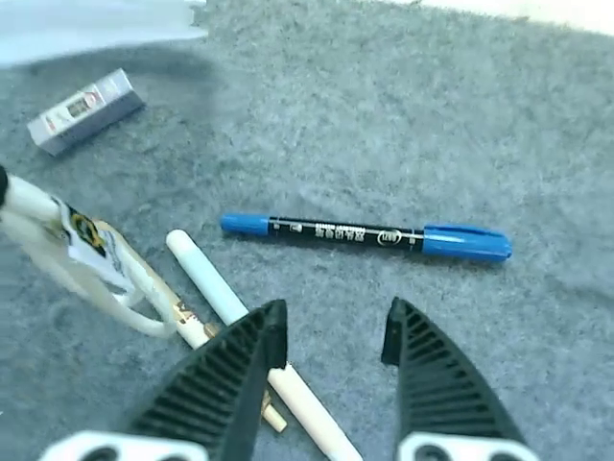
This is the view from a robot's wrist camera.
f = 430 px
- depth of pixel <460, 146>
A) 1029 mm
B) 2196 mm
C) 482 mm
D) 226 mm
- D
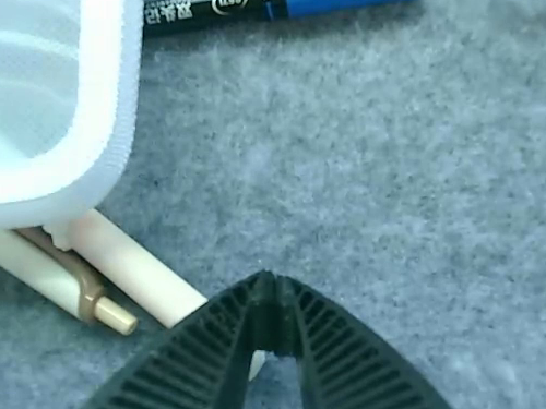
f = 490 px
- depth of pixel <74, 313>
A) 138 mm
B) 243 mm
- A
